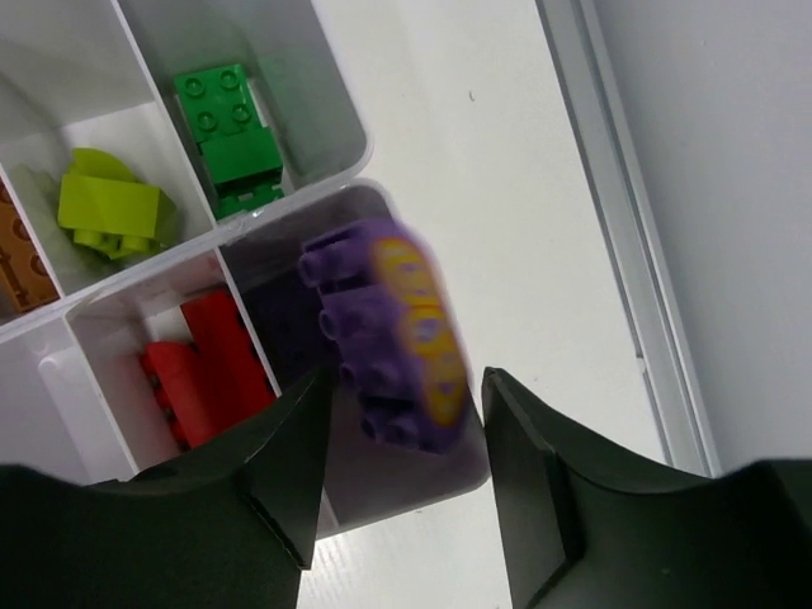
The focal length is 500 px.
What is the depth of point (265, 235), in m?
0.15
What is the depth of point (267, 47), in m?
0.19
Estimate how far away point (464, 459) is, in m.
0.15
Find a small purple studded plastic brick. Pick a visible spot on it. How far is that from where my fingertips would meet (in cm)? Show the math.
Where the fingertips would meet: pixel (405, 383), depth ≈ 14.9 cm
Small purple studded plastic brick: pixel (385, 317), depth ≈ 12.4 cm
Ahead = object depth - fingertip depth = 12.4 - 14.9 = -2.5 cm
Right of the fingertips ≈ -0.5 cm
Down from the fingertips ≈ -2.0 cm
Straight-line distance = √(ahead² + right² + down²) = √((-2.5)² + (-0.5)² + (-2.0)²) = 3.2 cm
